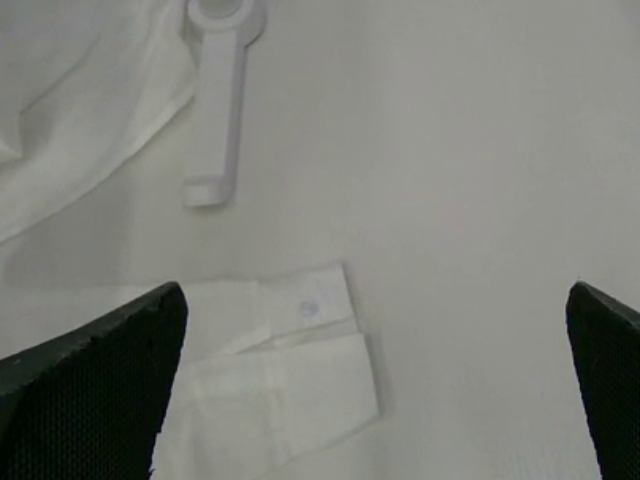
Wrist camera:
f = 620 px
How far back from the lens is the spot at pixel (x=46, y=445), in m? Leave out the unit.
0.095
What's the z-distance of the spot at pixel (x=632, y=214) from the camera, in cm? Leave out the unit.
42.1
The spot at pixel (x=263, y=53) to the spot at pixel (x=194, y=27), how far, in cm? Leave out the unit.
6.2
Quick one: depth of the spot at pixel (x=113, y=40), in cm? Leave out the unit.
54.7
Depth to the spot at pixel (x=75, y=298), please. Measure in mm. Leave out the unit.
446
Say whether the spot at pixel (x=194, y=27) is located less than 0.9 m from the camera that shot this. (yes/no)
Yes.
